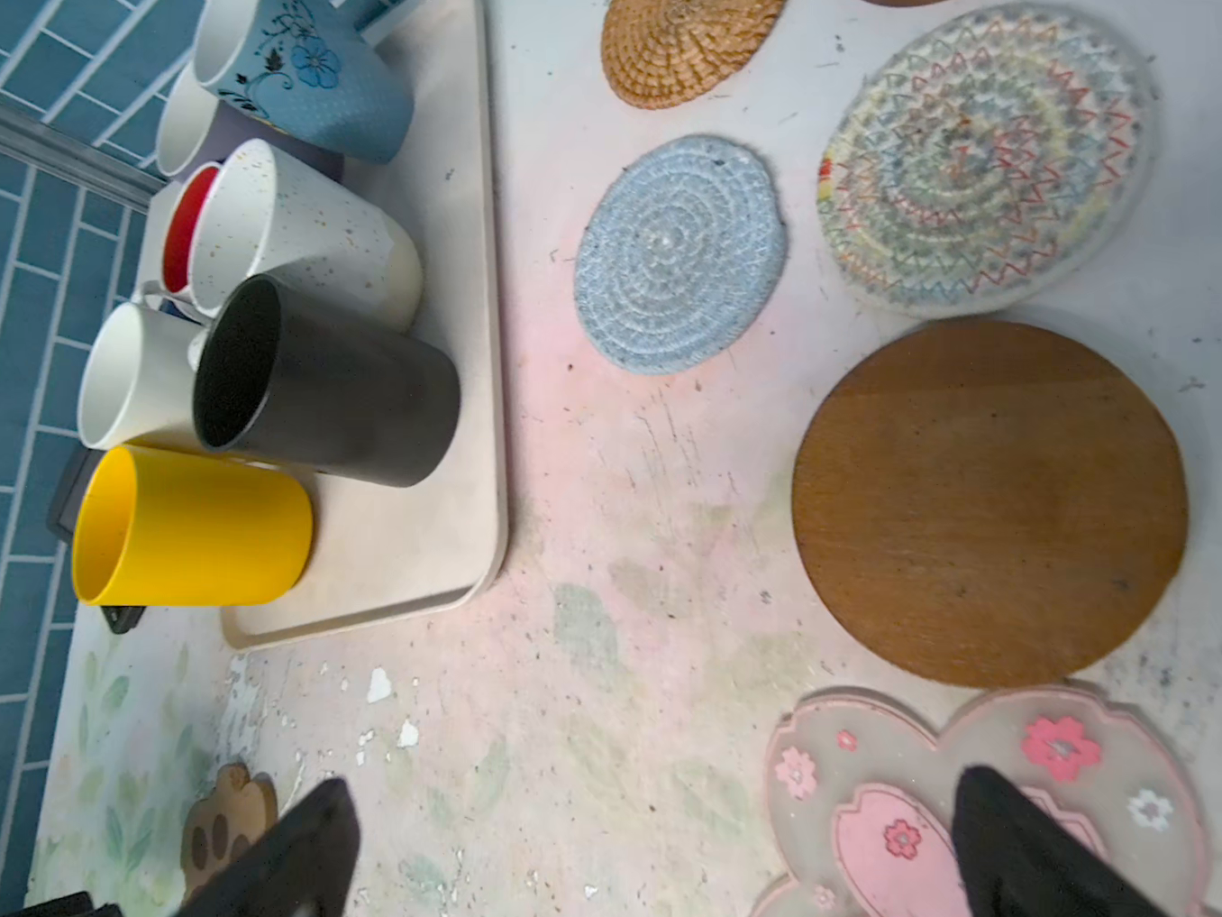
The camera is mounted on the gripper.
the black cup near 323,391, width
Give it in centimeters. 7.2 cm
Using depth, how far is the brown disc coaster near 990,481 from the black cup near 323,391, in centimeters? 26.9 cm
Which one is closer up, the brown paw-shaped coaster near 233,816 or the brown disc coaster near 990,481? The brown disc coaster
